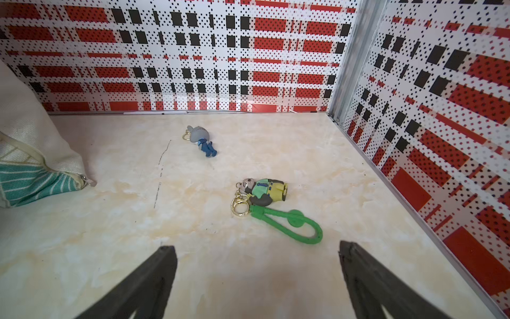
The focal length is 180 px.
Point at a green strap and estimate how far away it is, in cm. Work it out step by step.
Location: (294, 216)
Edges: (264, 207), (321, 238)
Size in pixels = sqrt((321 - 264)^2 + (238 - 207)^2) = 65 px
Physical size: about 7.7 cm
Depth = focal length * physical size / size in pixels = 180 * 7.7 / 65 = 21.3 cm
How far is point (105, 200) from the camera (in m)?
0.239
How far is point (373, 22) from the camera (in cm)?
36.9
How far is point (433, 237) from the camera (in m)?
0.218
